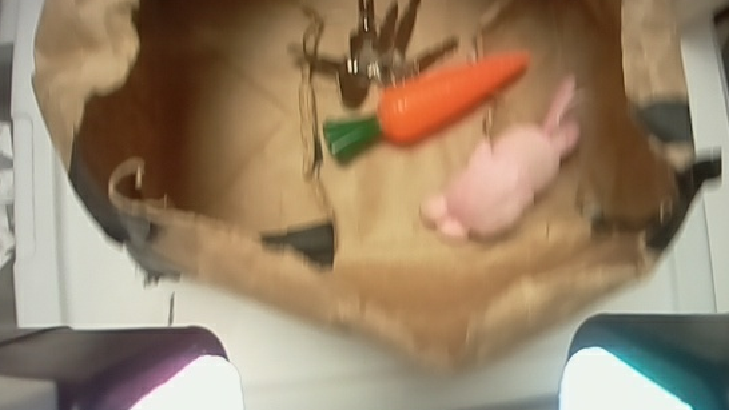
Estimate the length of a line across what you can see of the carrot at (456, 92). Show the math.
True size ≈ 12.9 cm
Opposite edges: (329, 145), (527, 63)
Size in the image = √((527 − 329)² + (145 − 63)²) = 214 px
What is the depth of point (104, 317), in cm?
23.5
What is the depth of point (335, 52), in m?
0.258
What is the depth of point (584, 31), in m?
0.254
